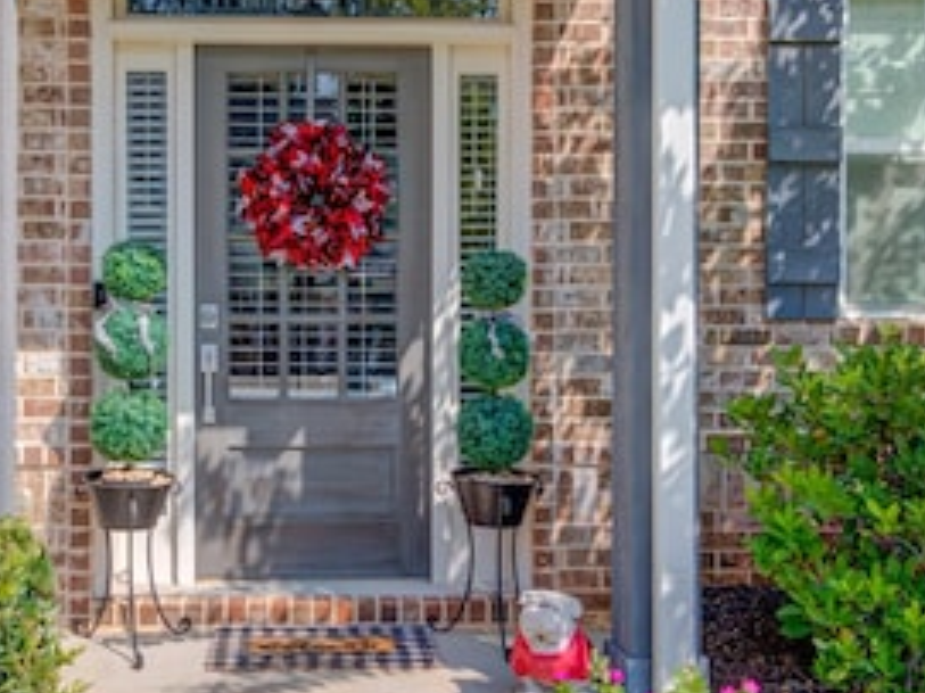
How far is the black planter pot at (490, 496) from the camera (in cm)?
470.3
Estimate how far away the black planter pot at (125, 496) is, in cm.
455.5
